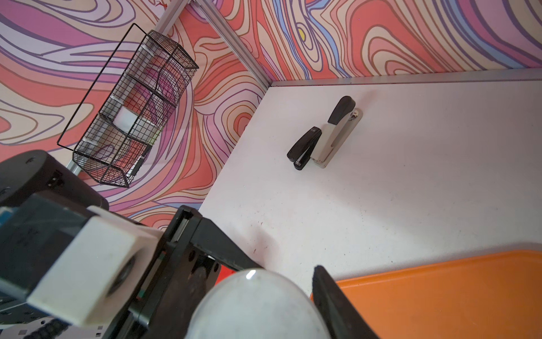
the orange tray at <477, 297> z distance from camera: 23 cm
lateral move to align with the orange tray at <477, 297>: right: 26 cm
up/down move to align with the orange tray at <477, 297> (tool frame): down: 14 cm
